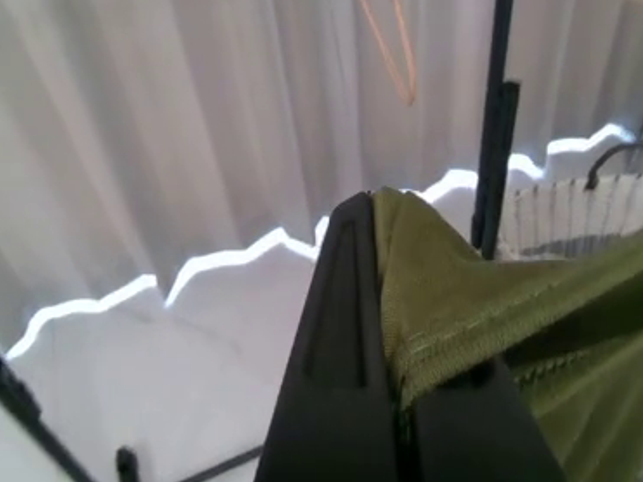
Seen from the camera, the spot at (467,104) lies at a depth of 160 cm.
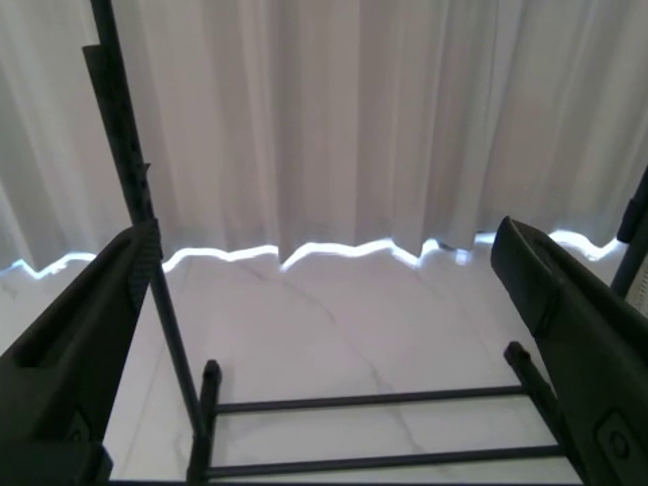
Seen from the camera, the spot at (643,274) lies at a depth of 71 cm.
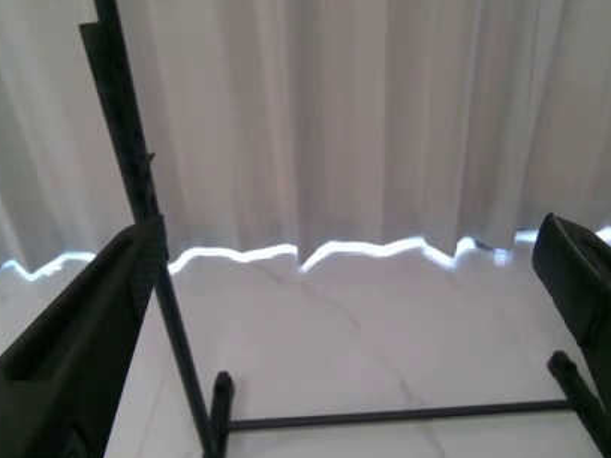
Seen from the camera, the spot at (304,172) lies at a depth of 132 cm.
